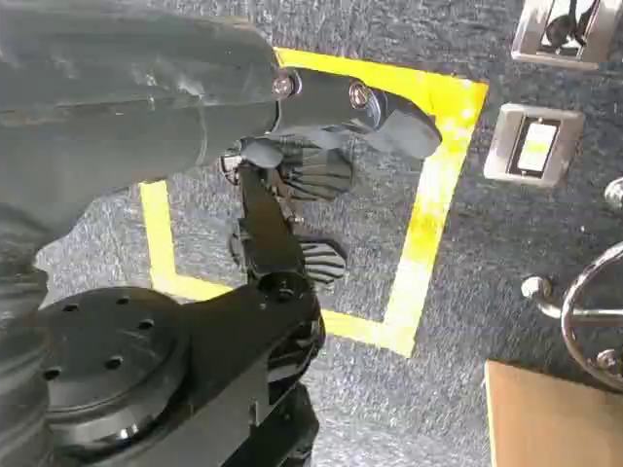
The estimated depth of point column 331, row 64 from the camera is 66.7 cm.
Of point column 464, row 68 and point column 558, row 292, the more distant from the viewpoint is point column 558, row 292.
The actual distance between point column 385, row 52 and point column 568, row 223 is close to 41.3 cm.
